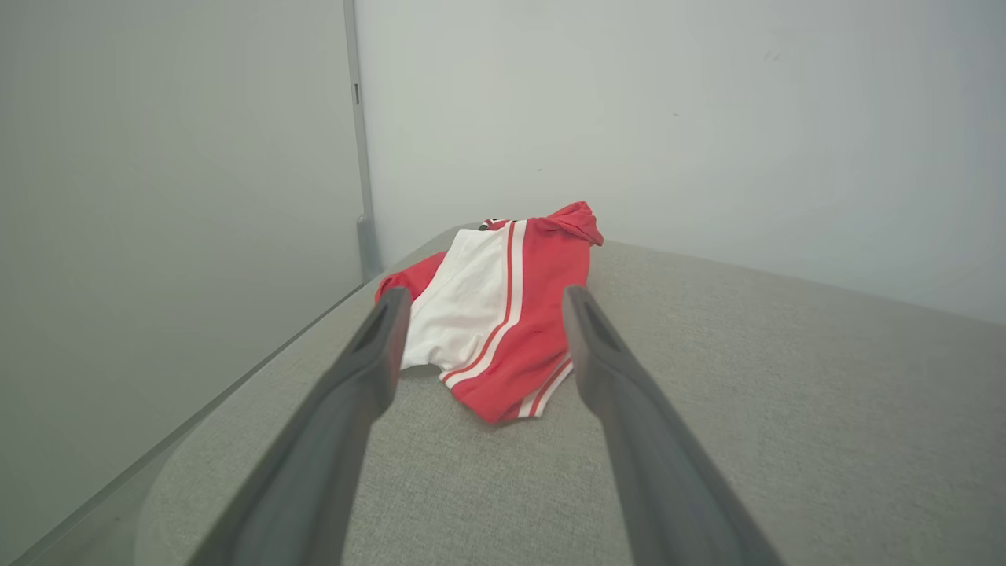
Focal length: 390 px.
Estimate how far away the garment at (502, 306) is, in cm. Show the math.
Physical size ≈ 15.8 cm
Edges: (477, 230), (540, 416)
Apparent size = √((540 - 477)² + (416 - 230)²) = 196 px
Distance = focal length × physical size / apparent size = 390 × 15.8 / 196 = 31.4 cm
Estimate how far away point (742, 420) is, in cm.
26.0
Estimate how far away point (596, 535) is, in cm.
20.4
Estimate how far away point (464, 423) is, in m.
0.26
